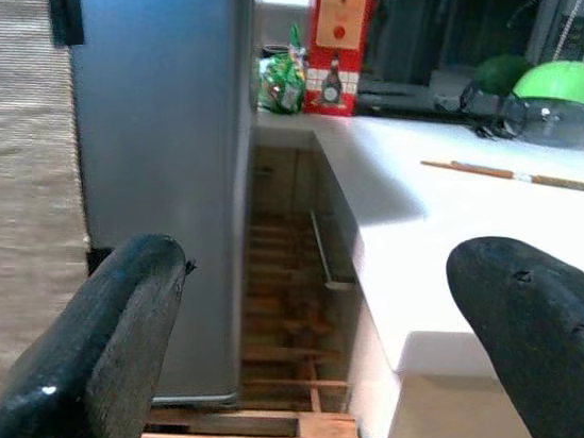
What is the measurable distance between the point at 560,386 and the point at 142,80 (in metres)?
0.25

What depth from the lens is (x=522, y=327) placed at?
7.7 cm

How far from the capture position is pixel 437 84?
3.717ft

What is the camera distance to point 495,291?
0.08m

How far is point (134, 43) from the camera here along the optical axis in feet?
0.80

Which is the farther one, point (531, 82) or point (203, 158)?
point (531, 82)

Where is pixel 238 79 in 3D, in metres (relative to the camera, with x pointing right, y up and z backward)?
(-0.033, 0.086, -0.265)

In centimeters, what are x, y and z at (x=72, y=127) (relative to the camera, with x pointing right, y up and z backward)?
(-12.9, 5.4, -25.3)

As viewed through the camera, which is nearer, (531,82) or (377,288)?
(377,288)

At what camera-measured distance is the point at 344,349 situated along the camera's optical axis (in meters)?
0.38

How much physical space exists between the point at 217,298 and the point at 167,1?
18.7 centimetres

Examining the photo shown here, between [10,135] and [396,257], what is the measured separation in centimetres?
25.4

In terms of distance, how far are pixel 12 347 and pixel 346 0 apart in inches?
28.41

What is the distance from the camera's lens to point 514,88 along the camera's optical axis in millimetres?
780

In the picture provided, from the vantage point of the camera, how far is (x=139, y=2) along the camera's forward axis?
0.783 ft

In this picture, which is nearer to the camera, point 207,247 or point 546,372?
point 546,372

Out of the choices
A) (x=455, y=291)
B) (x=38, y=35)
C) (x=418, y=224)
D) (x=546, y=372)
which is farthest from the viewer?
(x=418, y=224)

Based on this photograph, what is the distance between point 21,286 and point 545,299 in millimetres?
308

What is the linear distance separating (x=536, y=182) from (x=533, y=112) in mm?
295

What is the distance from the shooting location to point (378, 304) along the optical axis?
0.27 meters

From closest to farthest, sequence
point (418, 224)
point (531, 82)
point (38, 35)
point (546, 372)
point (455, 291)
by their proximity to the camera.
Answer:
point (546, 372), point (455, 291), point (38, 35), point (418, 224), point (531, 82)

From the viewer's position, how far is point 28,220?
268 mm

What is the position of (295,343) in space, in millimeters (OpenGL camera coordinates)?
(3, -133, -455)
